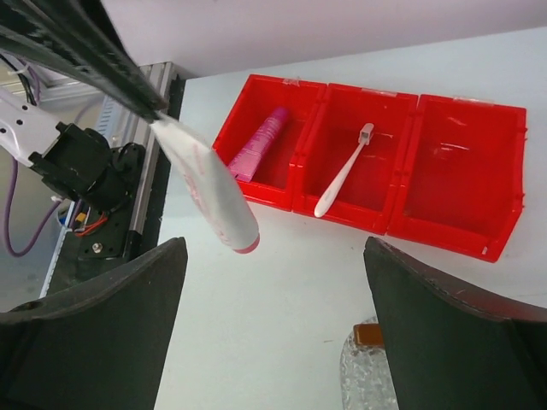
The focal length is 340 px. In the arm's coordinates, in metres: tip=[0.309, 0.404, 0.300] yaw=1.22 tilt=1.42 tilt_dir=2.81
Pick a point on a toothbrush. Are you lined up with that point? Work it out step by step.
Toothbrush: pixel (329, 196)
Where the gripper would land if lowered straight down: (310, 341)
Error right in the picture ≈ 0.035 m
Error up in the picture ≈ 0.158 m
Picture right, in the arm's axes = (cos(yaw), sin(yaw)) = (cos(1.22), sin(1.22)) = (0.344, 0.939)
Picture up, in the arm's axes = (-sin(yaw), cos(yaw)) = (-0.939, 0.344)
Move = error right * picture right + error up * picture up = 0.035 * (0.344, 0.939) + 0.158 * (-0.939, 0.344) = (-0.136, 0.087) m
Goal = tip + move = (0.309, 0.404) + (-0.136, 0.087) = (0.173, 0.491) m
Distance to move = sqrt((-0.136)^2 + 0.087^2) = 0.161 m
Lined up (within 0.02 m)? 0.161 >= 0.02, so no
